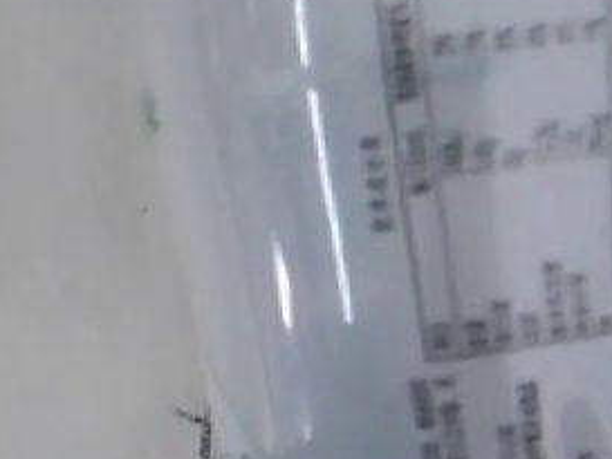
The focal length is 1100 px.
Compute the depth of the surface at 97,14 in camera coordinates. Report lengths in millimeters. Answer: 167mm
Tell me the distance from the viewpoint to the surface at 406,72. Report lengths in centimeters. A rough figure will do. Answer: 9cm
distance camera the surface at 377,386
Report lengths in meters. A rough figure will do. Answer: 0.09m
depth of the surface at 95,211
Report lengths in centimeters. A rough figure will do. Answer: 17cm
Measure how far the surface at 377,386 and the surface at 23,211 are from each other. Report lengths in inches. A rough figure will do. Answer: 4in
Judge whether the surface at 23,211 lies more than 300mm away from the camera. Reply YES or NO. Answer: NO
